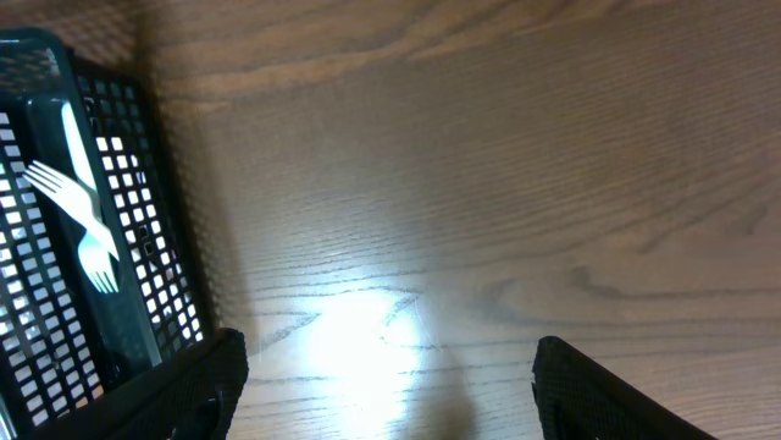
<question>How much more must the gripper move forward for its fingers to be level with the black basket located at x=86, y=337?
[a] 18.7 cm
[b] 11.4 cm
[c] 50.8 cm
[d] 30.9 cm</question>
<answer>a</answer>
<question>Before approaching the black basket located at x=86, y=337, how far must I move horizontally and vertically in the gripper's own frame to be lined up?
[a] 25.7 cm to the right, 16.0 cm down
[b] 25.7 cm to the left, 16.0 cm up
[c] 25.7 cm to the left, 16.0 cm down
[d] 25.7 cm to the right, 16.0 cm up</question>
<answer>c</answer>
